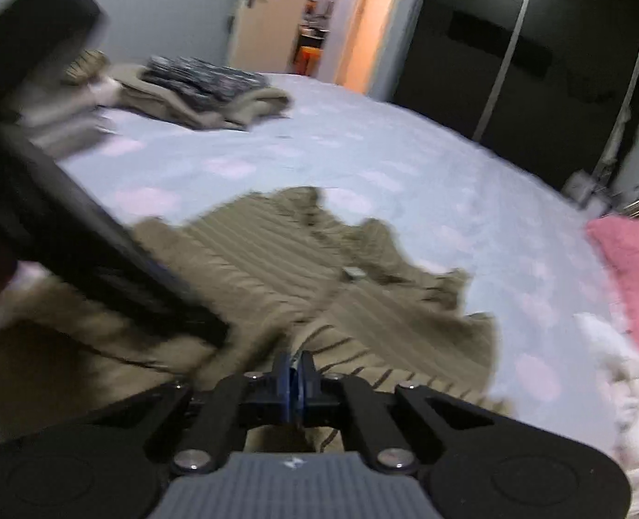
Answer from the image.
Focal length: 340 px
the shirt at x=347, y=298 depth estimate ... 291 mm.
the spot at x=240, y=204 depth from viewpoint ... 356 mm.
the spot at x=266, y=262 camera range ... 296 mm.
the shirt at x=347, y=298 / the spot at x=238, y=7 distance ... 2418 mm.
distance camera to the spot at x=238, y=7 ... 1858 mm.
